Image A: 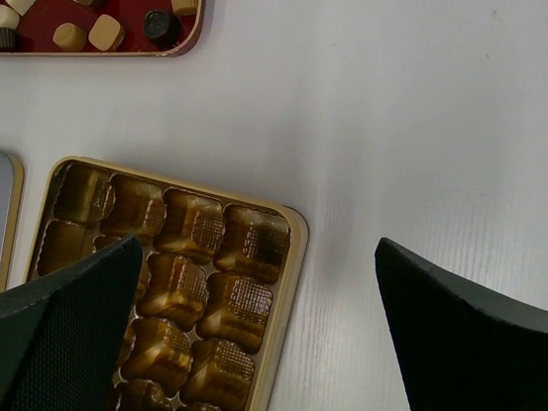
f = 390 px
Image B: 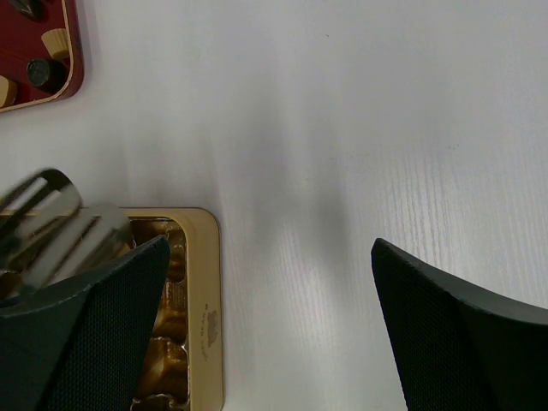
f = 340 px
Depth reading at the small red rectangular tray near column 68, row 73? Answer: 11.3 in
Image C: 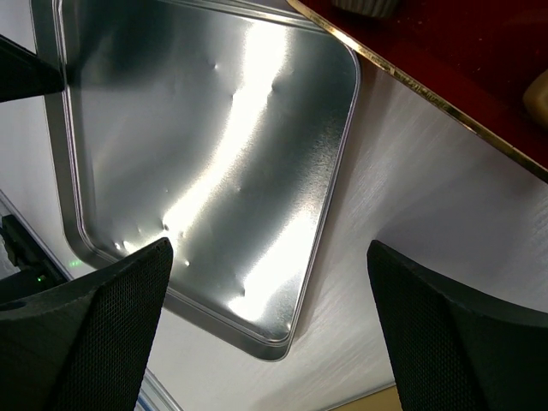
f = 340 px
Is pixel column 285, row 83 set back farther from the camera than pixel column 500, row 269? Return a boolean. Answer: true
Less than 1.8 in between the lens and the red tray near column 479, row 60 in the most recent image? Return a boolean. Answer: false
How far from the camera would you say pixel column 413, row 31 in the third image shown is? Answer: 4.3 in
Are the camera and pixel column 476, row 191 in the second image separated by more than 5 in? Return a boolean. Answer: true
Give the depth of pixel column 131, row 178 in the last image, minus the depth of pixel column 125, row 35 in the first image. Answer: -3.3 in
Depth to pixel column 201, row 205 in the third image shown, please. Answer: 8.0 in
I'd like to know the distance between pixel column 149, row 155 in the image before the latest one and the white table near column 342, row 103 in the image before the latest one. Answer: 6.4 in
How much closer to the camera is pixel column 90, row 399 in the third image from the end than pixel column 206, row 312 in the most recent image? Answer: 5.3 in
